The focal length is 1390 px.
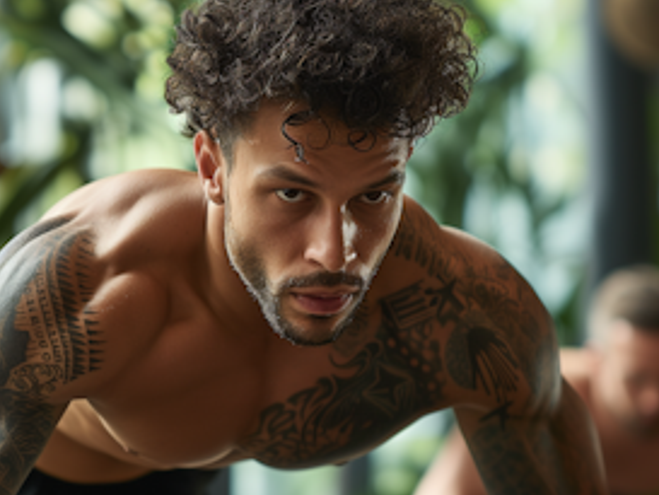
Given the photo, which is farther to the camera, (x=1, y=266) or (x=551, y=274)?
(x=551, y=274)

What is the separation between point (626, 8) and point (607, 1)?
0.11m

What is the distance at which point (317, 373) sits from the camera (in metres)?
1.29

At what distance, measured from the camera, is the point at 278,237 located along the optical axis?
111cm

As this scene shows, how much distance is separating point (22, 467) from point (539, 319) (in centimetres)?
49

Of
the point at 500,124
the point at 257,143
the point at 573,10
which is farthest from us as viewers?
the point at 573,10

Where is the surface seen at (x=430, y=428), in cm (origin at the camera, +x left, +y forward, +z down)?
(-38, 527, 69)

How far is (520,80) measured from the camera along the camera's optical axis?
495 centimetres

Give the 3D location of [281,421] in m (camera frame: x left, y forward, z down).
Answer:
(0.05, 1.29, 0.16)

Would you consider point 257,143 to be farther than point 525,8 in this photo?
No

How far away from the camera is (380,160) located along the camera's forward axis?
1113 millimetres

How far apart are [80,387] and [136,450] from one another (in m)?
0.20

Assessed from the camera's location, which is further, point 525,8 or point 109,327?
point 525,8

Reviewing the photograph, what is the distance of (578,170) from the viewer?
5.80 meters

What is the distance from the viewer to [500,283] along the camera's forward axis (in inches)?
51.8

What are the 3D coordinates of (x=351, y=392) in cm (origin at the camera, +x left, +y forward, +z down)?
(-2, 130, 14)

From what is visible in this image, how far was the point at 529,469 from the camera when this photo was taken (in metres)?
1.31

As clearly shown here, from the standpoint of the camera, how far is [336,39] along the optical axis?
1.10 meters

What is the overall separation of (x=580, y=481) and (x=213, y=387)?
36 cm

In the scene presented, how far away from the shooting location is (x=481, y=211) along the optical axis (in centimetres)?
498

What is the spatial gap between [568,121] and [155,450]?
15.4 ft

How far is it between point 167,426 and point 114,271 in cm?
17

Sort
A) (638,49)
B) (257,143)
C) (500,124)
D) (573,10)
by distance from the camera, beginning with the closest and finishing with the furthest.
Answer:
(257,143), (638,49), (500,124), (573,10)
